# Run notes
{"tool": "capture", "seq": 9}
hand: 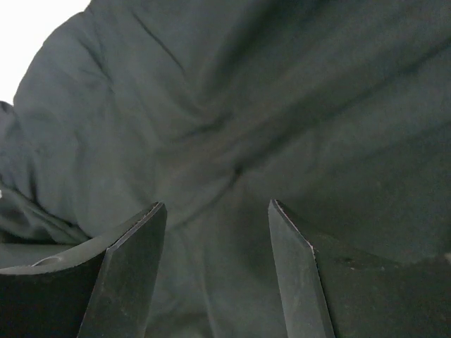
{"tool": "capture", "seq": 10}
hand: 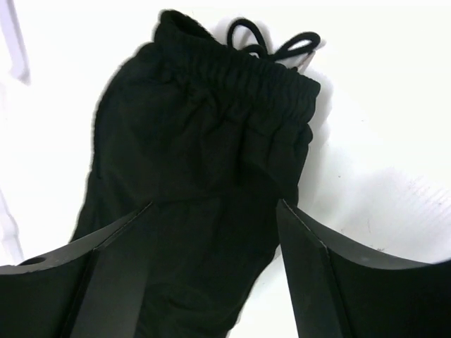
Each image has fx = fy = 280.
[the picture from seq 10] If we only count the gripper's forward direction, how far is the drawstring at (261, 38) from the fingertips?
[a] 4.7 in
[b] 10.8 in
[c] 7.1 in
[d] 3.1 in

[a]

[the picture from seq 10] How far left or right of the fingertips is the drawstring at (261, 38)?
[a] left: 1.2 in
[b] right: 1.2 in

[b]

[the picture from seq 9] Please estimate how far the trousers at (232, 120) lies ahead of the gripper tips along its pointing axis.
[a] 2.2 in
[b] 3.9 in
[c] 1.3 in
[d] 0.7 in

[b]

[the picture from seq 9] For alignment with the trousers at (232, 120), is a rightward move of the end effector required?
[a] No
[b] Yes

[b]

